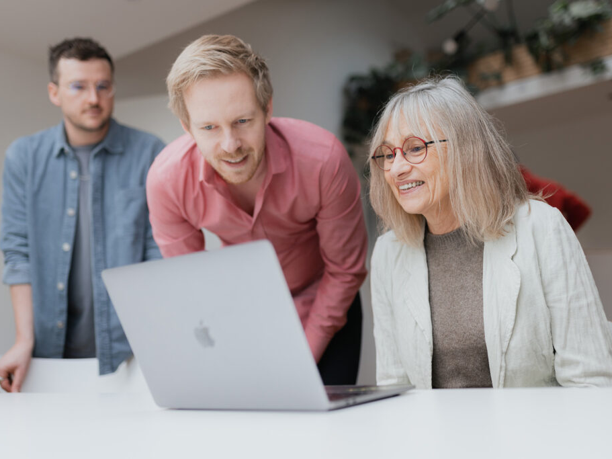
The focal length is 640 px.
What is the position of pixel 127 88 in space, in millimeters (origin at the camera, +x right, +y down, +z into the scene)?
(-1005, -794, 3637)

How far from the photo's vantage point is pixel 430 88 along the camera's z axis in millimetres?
1619

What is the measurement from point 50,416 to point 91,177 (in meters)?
1.52

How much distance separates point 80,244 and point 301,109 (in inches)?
112

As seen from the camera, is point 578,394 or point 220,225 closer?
point 578,394

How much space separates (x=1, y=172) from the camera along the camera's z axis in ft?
10.5

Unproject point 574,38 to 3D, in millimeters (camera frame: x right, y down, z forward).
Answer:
(1956, -1392, 4666)

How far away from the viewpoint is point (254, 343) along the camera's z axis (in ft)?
3.13

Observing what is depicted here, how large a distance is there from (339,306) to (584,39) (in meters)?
3.73

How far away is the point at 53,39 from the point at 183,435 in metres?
2.67

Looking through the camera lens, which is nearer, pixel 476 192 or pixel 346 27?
pixel 476 192

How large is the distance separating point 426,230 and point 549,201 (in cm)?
191

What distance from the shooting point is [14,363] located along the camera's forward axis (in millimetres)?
2285

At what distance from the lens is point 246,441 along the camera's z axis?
0.78 metres

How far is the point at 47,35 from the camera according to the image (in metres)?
2.99

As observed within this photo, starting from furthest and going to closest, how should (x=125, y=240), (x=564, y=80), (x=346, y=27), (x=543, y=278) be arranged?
(x=346, y=27), (x=564, y=80), (x=125, y=240), (x=543, y=278)

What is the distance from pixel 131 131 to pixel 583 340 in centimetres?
189

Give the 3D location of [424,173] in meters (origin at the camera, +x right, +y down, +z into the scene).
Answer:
(0.29, -0.14, 1.57)

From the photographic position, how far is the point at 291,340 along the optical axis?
2.98 feet

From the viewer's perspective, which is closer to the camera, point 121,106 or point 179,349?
point 179,349

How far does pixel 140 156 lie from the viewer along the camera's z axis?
2.56 metres

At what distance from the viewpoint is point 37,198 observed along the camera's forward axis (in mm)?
2494

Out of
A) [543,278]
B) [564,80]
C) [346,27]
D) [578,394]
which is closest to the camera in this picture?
[578,394]
